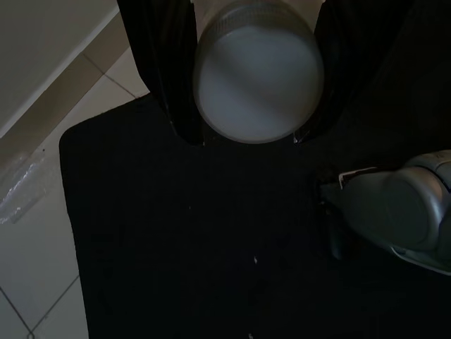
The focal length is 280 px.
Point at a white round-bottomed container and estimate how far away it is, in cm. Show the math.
Pixel: (257, 78)
Edge pixels: (194, 71), (323, 71)
Size in pixels = 323 - 194 = 129 px
Physical size ≈ 3.5 cm
Distance from the camera = focal length × physical size / size in pixels = 280 × 3.5 / 129 = 7.6 cm
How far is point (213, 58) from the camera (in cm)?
7.3
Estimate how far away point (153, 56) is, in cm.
6.6
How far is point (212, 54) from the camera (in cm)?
7.2
